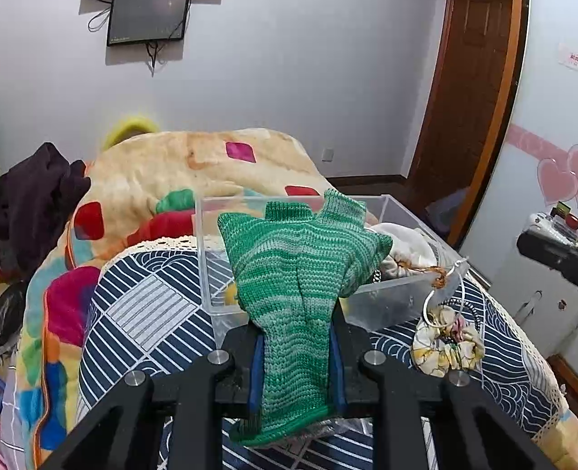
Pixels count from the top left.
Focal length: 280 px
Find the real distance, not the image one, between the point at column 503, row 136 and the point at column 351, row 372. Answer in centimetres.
approx. 142.4 centimetres
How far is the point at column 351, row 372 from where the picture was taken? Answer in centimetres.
approx. 7.4 centimetres
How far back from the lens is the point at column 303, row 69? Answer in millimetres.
approx. 1466 millimetres
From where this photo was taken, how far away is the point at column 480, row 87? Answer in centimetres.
approx. 142.1 centimetres
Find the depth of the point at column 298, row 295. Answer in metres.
approx. 0.097 metres
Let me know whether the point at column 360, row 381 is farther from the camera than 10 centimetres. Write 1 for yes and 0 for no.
0
